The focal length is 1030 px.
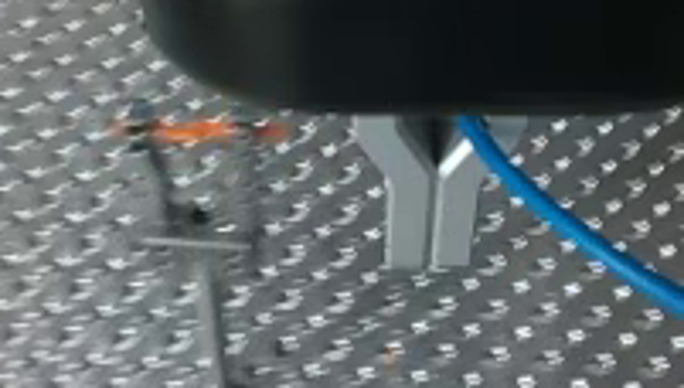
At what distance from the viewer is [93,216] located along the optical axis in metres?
0.418

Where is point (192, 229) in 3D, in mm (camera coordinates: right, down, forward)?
(-41, 10, 281)

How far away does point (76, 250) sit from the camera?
41.0 cm

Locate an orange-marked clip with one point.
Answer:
(188, 243)

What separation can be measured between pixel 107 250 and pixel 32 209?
3.7cm

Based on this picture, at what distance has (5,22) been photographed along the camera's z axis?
0.471 m

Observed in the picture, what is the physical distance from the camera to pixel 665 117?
45.3 cm

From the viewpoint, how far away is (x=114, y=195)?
0.423 m

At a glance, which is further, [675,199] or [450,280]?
[675,199]

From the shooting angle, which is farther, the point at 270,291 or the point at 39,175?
the point at 39,175

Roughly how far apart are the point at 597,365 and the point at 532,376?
0.088ft

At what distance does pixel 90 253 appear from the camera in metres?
0.412

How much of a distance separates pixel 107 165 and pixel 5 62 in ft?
0.241

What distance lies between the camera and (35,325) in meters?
0.392

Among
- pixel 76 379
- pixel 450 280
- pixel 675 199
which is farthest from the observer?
pixel 675 199

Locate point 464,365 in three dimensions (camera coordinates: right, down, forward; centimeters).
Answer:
(4.6, 6.5, 38.9)

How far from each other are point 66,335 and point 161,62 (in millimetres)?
134

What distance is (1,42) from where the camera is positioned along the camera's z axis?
46.4 centimetres
